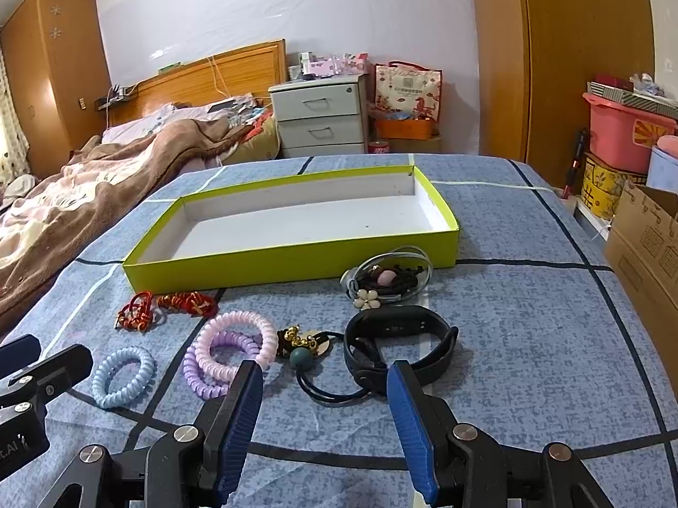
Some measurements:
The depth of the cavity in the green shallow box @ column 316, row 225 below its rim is 1.2 inches.
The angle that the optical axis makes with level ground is 33°.
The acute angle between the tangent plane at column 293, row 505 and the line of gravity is 90°.
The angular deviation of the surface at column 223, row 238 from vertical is 89°.
